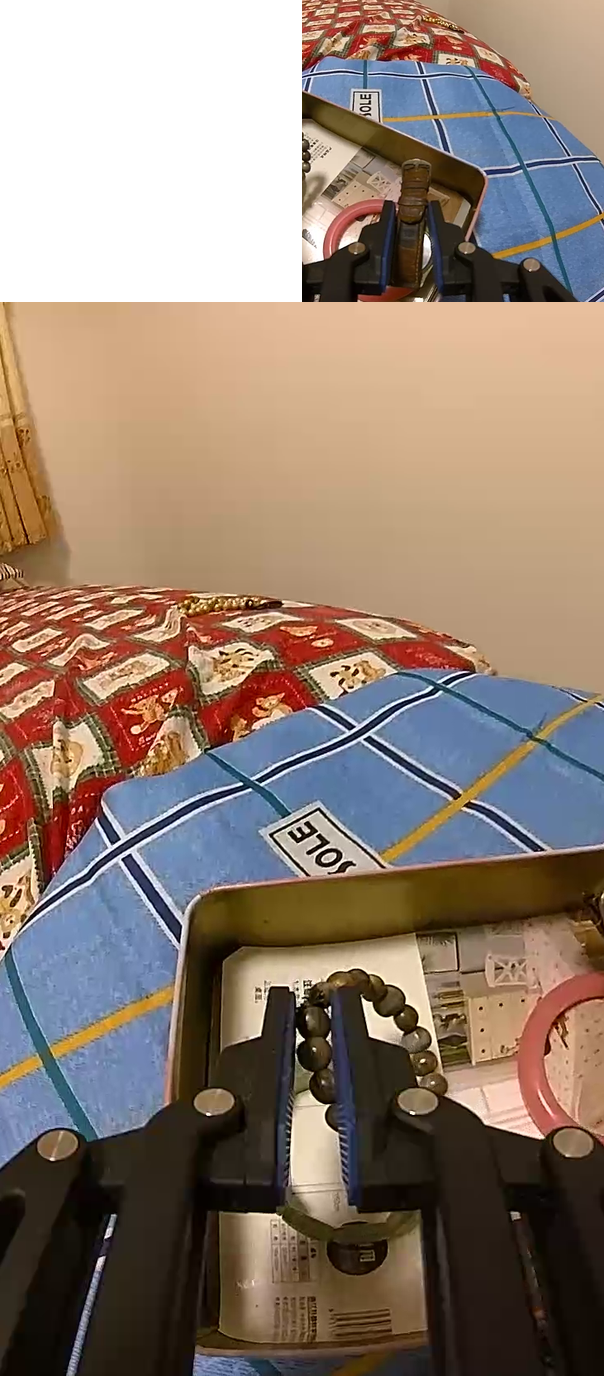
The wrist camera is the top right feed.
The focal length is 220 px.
Of the brown leather watch strap seen at (x=415, y=183) and the surface at (x=452, y=0), the one in front from the camera's view is the brown leather watch strap seen at (x=415, y=183).
In camera coordinates, the surface at (x=553, y=163) has a depth of 22.6 cm.
Between the surface at (x=380, y=293) and the surface at (x=380, y=115), the one more in the foreground is the surface at (x=380, y=293).
The surface at (x=466, y=286) and the brown leather watch strap seen at (x=415, y=183) sit about 6.9 cm from each other.
The camera is separated from the surface at (x=466, y=286) by 6.5 cm.
The camera sees the surface at (x=390, y=204) at a depth of 10.5 cm.
The surface at (x=366, y=289) and the surface at (x=380, y=293) sit about 0.5 cm from each other.
